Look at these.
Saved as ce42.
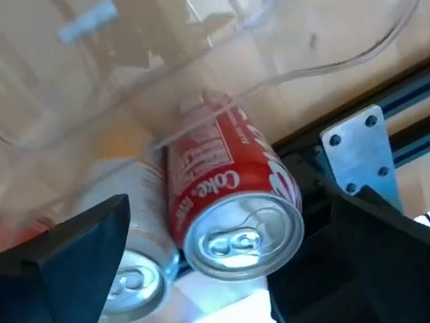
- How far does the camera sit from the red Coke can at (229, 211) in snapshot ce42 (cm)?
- 12.6 cm.
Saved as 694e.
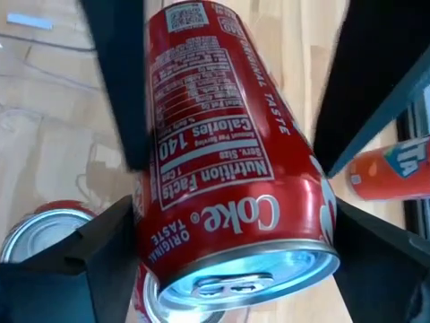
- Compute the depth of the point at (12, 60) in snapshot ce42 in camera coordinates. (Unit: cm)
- 19.6 cm.
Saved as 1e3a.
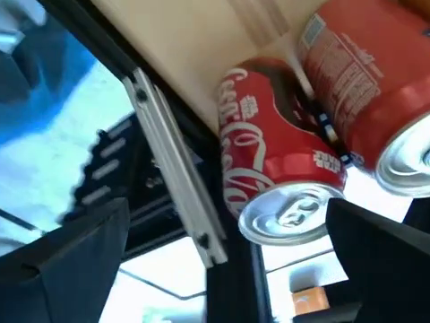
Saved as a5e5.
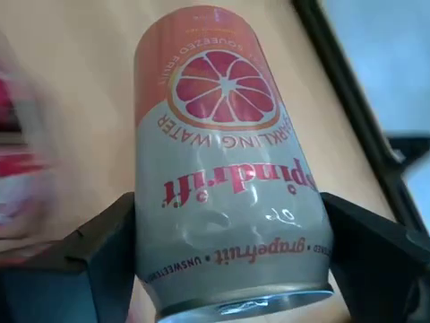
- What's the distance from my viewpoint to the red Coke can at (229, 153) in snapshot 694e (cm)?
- 8.0 cm.
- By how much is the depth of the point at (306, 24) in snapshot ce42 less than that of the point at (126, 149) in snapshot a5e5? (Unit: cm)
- 12.5 cm.
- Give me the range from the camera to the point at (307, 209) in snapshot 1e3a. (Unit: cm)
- 16.2 cm.
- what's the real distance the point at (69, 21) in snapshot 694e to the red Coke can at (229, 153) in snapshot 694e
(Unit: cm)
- 32.1 cm.
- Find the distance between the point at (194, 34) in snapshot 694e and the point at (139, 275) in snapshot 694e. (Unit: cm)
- 8.5 cm.
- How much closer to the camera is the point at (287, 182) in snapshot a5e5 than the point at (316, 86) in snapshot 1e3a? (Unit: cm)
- 9.4 cm.
